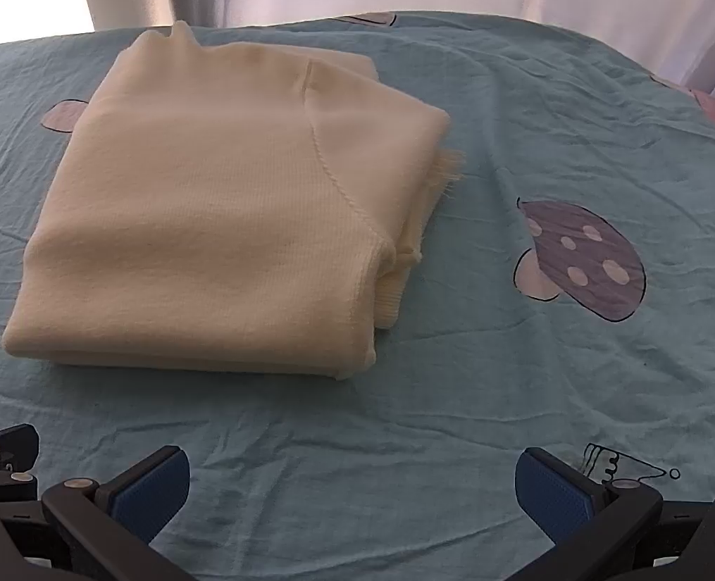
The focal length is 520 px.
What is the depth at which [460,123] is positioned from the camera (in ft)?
1.171

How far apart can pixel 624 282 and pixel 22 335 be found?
13.49 inches

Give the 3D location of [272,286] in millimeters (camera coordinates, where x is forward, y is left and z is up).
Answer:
(234, 38, 2)

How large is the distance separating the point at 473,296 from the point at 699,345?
0.470 ft

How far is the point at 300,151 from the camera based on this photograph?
0.903 ft

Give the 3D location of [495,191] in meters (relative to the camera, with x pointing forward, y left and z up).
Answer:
(0.324, -0.088, 0.064)

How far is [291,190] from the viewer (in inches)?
10.08

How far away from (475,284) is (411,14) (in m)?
0.348

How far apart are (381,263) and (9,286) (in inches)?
9.28

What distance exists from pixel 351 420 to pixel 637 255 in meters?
0.213

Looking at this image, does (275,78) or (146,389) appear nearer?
(146,389)

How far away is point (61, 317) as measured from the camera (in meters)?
0.228

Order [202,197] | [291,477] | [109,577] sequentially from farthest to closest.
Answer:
[202,197]
[291,477]
[109,577]

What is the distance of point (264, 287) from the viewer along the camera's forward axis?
235 millimetres

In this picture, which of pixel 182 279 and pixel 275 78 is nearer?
pixel 182 279

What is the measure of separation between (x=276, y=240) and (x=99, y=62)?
32.4 centimetres

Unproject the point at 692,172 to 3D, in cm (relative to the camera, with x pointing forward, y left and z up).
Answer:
(33.5, -25.4, 9.4)

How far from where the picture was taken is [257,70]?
0.343 metres

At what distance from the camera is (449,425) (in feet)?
0.797

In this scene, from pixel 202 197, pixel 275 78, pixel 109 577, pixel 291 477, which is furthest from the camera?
pixel 275 78

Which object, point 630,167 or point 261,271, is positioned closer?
point 261,271

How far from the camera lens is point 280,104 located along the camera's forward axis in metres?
0.319

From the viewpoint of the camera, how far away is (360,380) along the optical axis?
0.254m
